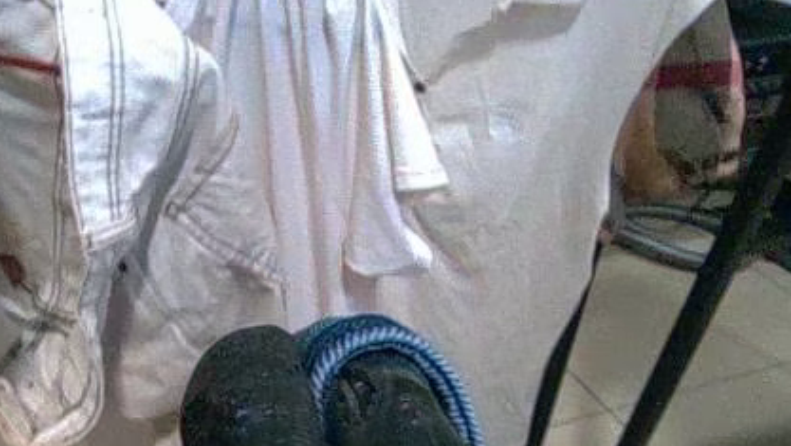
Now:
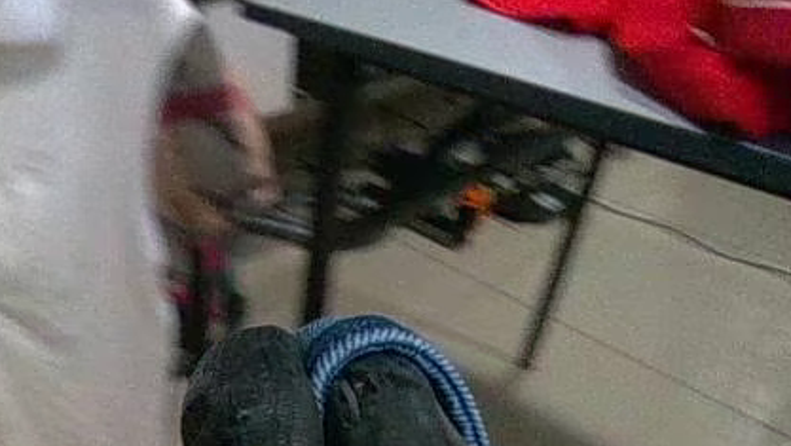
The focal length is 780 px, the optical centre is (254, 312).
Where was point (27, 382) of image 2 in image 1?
[437, 304]
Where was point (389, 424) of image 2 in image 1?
on the gripper
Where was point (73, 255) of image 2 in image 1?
[519, 197]
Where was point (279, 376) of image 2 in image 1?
on the gripper
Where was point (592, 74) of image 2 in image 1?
out of view
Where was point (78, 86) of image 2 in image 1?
[579, 47]
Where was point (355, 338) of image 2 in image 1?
on the gripper
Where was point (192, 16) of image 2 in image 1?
out of view
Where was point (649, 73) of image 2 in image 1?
out of view
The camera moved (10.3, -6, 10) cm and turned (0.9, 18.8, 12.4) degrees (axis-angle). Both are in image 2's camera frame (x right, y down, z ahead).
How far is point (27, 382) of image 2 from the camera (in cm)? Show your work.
In image 1: (437, 304)
Lens distortion: small
With the camera's turn undone = (437, 304) rotated by (-0.9, -18.8, -12.4) degrees = (175, 305)
Shift in x = 175 − 27 = 148 px
Pixels from centre = 175 − 254 = -79 px
Depth = (focal length × move right − pixels from centre × move ahead) ÷ shift = (780 × 10.3 − (-79) × 10) ÷ 148 = (8034 − (-790)) ÷ 148 = 8824 ÷ 148 = 59.6 cm
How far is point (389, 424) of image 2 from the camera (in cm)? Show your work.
In image 1: it moves with the camera, so can't triangulate
Estimated depth ≈ 7.3 cm
